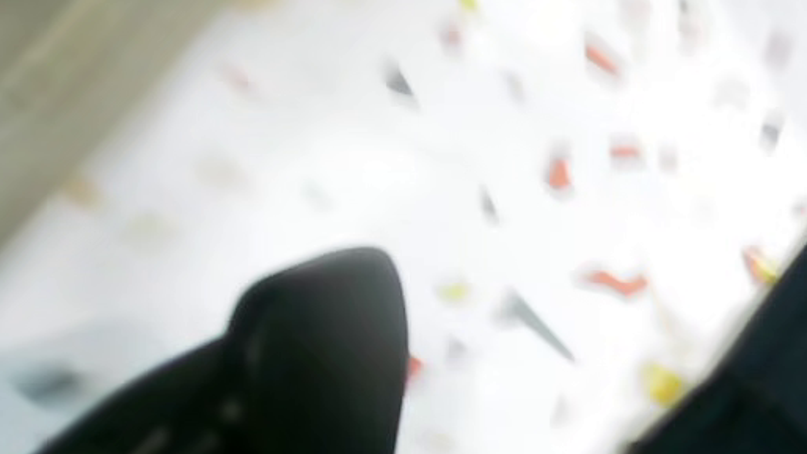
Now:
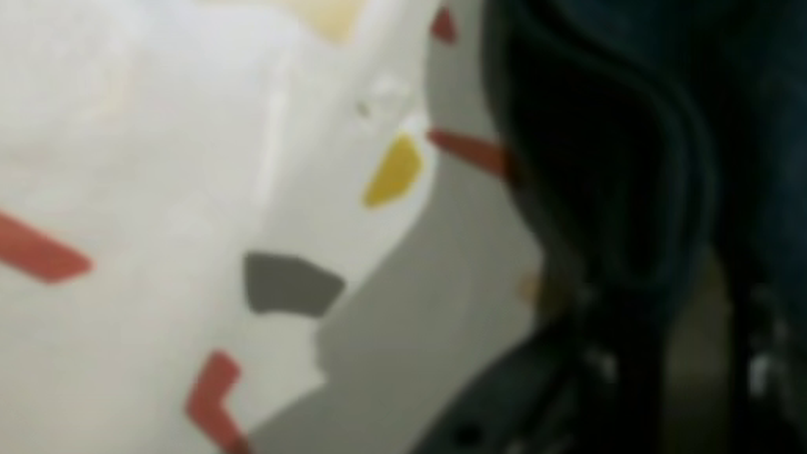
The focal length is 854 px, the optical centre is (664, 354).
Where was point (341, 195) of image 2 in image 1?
out of view
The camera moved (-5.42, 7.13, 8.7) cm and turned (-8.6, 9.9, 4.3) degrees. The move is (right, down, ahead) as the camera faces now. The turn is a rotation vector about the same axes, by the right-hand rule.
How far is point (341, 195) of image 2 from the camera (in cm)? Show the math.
Match in image 1: out of view, so can't triangulate
Depth: about 10.1 cm
